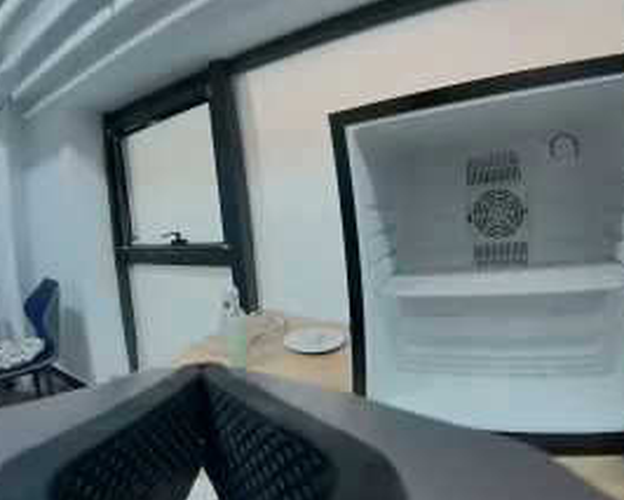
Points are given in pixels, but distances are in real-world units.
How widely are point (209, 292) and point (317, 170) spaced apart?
0.78 m

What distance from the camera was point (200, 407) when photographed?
10.3 centimetres

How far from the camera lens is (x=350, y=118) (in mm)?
467

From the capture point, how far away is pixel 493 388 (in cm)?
54.5

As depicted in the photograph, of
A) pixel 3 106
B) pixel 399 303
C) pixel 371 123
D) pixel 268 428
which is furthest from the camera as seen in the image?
pixel 3 106

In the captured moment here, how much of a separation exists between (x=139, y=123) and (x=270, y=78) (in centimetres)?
83.0

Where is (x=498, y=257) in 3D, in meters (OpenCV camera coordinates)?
(0.321, 0.018, 0.616)

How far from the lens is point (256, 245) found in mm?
1565

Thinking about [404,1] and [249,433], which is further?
[404,1]

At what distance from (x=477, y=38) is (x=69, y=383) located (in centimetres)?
284.4

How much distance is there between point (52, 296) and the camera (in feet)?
4.80

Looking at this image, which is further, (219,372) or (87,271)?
(87,271)

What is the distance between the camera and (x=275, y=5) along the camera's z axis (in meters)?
1.04

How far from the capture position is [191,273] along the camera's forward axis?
169.5cm

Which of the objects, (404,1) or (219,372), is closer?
(219,372)

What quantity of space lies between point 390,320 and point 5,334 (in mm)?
2636

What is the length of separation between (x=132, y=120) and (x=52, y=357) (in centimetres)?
136.7

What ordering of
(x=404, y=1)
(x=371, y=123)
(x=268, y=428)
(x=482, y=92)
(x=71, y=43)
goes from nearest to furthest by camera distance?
(x=268, y=428) < (x=482, y=92) < (x=371, y=123) < (x=404, y=1) < (x=71, y=43)

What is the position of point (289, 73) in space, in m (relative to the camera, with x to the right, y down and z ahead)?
(-0.066, -0.718, 1.356)

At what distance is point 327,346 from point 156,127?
146.3 cm

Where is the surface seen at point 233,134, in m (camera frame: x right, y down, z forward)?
(-0.326, -0.495, 1.450)

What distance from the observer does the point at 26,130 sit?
1771mm

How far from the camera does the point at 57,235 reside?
1.75m
